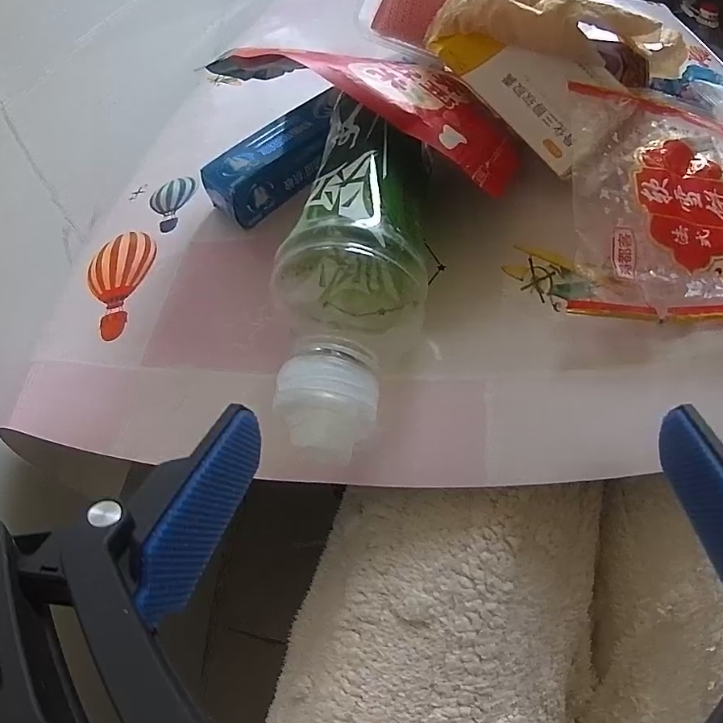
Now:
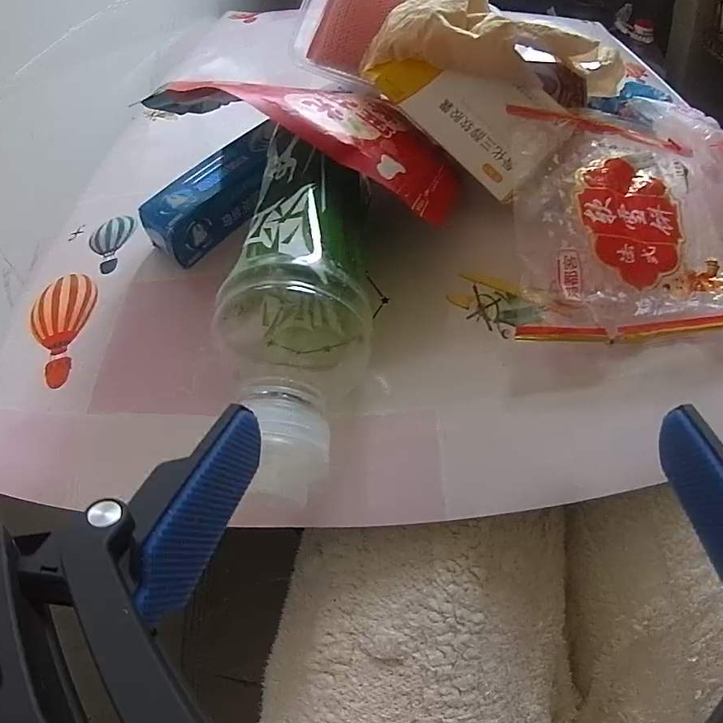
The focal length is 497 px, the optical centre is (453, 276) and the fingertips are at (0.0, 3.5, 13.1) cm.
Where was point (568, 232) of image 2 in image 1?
[624, 211]
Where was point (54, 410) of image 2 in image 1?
[108, 362]
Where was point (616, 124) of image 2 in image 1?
[676, 106]
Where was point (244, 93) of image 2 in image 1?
[309, 61]
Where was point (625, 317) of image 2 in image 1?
[676, 298]
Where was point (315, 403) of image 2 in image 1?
[367, 363]
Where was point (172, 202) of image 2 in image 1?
[234, 165]
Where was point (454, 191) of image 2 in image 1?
[515, 164]
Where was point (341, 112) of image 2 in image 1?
[404, 82]
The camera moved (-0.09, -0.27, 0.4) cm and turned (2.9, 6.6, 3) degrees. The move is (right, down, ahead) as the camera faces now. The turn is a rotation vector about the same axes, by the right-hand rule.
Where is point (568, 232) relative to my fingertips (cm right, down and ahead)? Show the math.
Same point in image 1: (624, 211)
Lens distortion: small
Corrected for the turn = (624, 211) rotated by (-2.9, -6.6, -3) degrees = (559, 231)
Disparity in x = 559 − 568 = -9 px, too small to triangulate
Estimated depth ≈ 24.7 cm
Right of the camera ≈ 5.9 cm
Down from the camera ≈ -2.2 cm
Offset = (right, down, depth) − fingertips = (5.9, -2.2, 24.7) − (0.0, 3.5, 13.1) = (5.9, -5.7, 11.6) cm
Is that point where the fingertips would close? no
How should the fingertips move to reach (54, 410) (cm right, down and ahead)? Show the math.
Same point in image 1: (108, 362)
Lens distortion: too large to triangulate
Estimated depth ≈ 20.5 cm
Right of the camera ≈ -22.4 cm
Down from the camera ≈ 7.6 cm
Offset = (right, down, depth) − fingertips = (-22.4, 7.6, 20.5) − (0.0, 3.5, 13.1) = (-22.4, 4.1, 7.4) cm
Is that point where the fingertips would close? no
